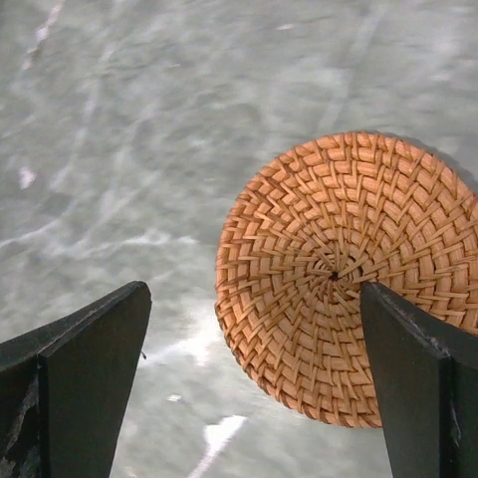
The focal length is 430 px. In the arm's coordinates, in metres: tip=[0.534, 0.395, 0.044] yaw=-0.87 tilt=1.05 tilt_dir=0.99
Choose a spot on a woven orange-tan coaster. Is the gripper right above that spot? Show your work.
Woven orange-tan coaster: pixel (358, 270)
Spot straight below the gripper: (279, 290)
Gap right in the image ≈ 0.031 m
Gap up in the image ≈ 0.008 m
Image right, in the arm's axes = (cos(yaw), sin(yaw)) = (cos(-0.87), sin(-0.87)) = (0.645, -0.764)
Image up, in the arm's axes = (-sin(yaw), cos(yaw)) = (0.764, 0.645)
Move = gap right * image right + gap up * image up = 0.031 * (0.645, -0.764) + 0.008 * (0.764, 0.645) = (0.026, -0.019) m
New position = tip + move = (0.534, 0.395) + (0.026, -0.019) = (0.560, 0.376) m
Distance to move = sqrt(0.026^2 + (-0.019)^2) = 0.032 m
Lined up (within 0.02 m)? 0.032 >= 0.02, so no
